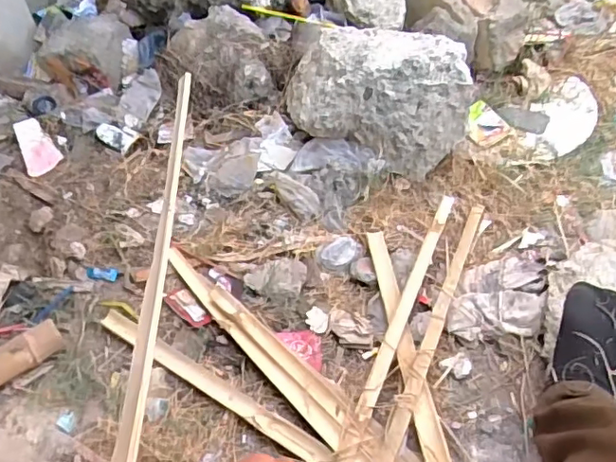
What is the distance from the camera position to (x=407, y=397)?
0.752 meters

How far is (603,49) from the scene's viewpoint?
1.248m

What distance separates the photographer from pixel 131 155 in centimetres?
110.9

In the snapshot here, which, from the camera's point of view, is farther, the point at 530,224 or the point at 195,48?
the point at 195,48

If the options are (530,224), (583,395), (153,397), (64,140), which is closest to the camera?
(583,395)

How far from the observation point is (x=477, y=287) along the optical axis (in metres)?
0.900

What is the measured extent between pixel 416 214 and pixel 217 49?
0.519 metres

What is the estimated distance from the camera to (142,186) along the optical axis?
105.9cm

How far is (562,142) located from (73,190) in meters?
0.944

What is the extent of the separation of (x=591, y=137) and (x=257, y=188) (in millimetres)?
660

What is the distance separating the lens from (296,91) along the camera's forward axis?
110.2 cm

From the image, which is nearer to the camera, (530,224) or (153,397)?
(153,397)

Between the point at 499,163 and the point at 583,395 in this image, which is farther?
the point at 499,163

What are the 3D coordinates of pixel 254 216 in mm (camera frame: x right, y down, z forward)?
(-97, -27, 1012)

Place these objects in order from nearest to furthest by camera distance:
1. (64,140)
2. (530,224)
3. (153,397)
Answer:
(153,397) < (530,224) < (64,140)

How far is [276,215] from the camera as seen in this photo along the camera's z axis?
101.1 centimetres

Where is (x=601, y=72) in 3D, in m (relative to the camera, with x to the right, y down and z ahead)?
(0.632, -0.342, 1.200)

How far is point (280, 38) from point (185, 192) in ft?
1.410

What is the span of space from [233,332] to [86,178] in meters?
0.461

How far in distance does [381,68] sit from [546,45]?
1.589 feet

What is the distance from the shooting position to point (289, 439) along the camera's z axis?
2.434ft

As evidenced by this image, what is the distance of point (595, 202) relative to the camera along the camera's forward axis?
1008 mm

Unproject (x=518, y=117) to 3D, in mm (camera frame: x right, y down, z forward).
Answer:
(430, -231, 1137)
